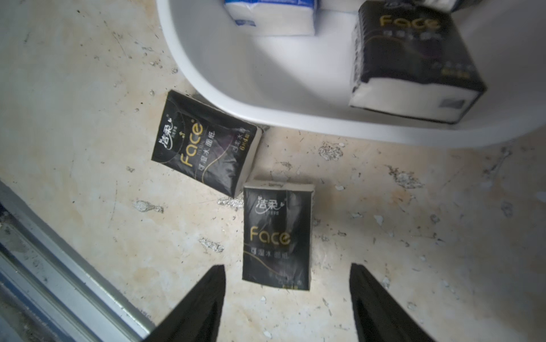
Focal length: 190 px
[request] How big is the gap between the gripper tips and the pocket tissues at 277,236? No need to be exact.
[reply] I'd put it at 26 millimeters.
